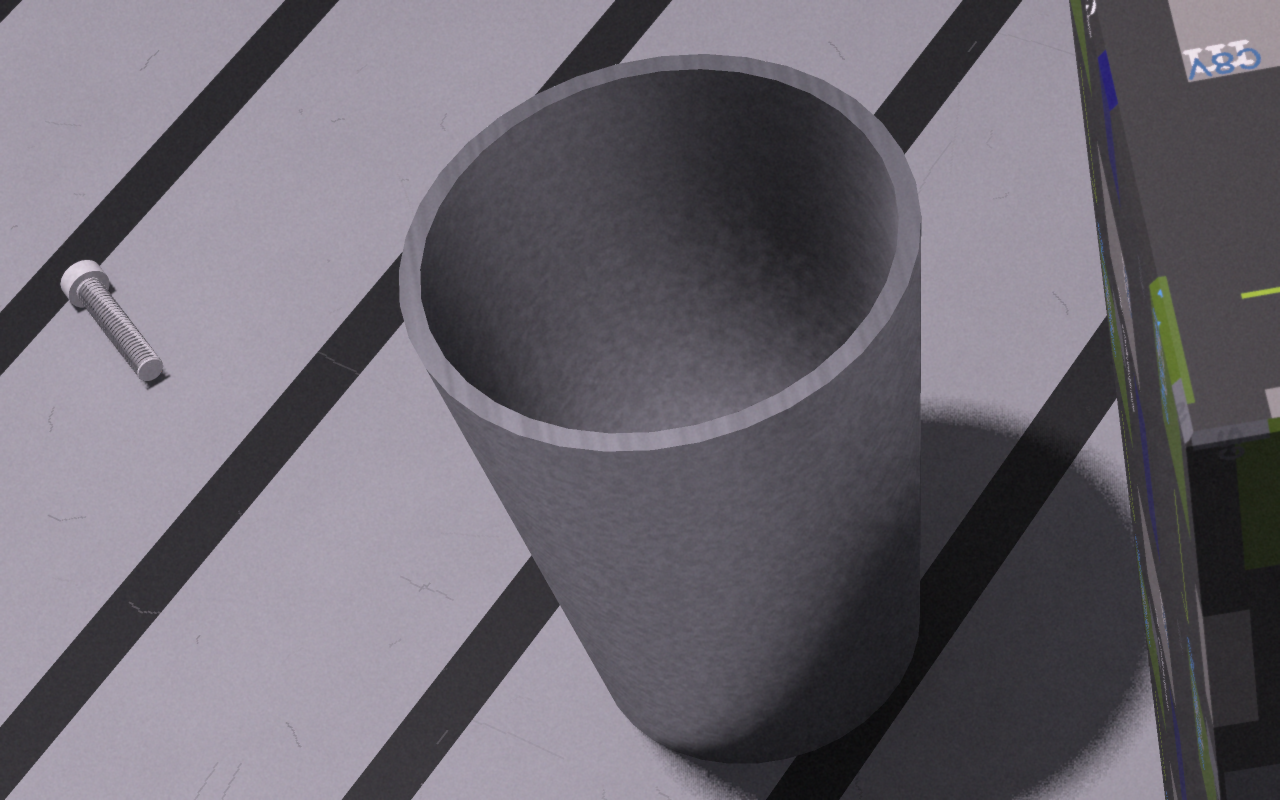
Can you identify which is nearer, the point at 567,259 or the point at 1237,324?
the point at 1237,324

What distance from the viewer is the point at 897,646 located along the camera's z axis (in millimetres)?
523

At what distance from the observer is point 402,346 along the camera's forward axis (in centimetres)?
59.4

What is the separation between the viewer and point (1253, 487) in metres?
0.286

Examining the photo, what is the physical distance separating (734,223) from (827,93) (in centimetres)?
3.4

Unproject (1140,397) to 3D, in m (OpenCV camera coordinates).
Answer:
(0.048, 0.000, 0.338)

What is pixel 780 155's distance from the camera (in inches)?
19.74

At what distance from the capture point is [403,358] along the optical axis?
1.943ft

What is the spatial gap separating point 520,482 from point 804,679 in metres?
0.061

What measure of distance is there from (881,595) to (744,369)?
0.047m

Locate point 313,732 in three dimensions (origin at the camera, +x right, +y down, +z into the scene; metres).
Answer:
(-0.051, 0.052, 0.546)

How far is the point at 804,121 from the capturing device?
49.3 cm

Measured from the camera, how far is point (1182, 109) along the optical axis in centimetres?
30.3

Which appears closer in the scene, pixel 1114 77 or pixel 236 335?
pixel 1114 77

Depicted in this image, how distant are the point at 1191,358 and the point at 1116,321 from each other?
0.243 feet

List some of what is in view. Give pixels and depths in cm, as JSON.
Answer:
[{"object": "cup", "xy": [683, 314], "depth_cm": 52.8}]

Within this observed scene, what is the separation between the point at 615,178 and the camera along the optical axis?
50.9cm

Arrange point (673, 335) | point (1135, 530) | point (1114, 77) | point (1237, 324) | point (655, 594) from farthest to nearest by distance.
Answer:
1. point (673, 335)
2. point (655, 594)
3. point (1135, 530)
4. point (1114, 77)
5. point (1237, 324)
